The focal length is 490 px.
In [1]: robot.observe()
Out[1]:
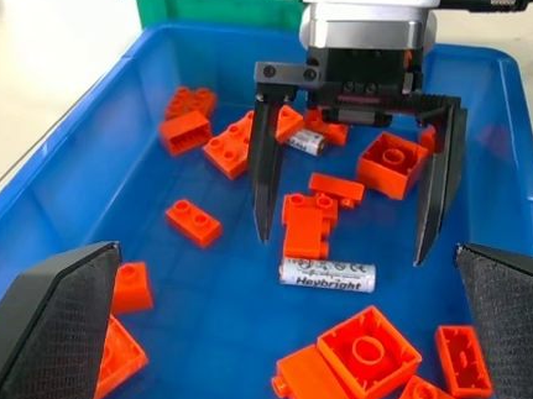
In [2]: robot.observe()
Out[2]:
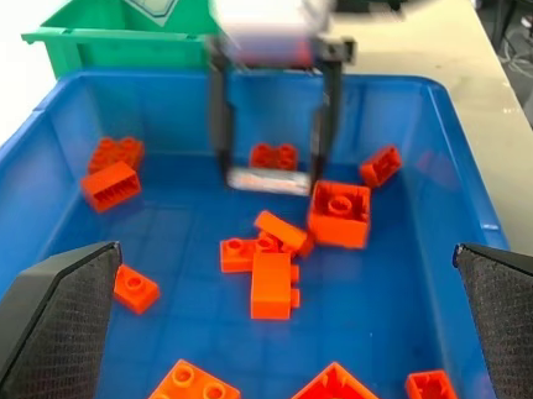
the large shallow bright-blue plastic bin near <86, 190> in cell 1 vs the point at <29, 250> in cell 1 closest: The point at <29, 250> in cell 1.
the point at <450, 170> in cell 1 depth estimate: 22cm.
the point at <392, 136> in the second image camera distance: 31cm.
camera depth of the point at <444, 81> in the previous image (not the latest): 31cm.
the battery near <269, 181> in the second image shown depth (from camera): 28cm.
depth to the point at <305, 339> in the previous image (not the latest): 22cm.
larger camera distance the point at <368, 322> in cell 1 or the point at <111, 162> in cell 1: The point at <111, 162> in cell 1.
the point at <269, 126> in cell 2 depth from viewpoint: 31cm.
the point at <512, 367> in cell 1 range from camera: 8cm.
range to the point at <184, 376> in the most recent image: 19cm.
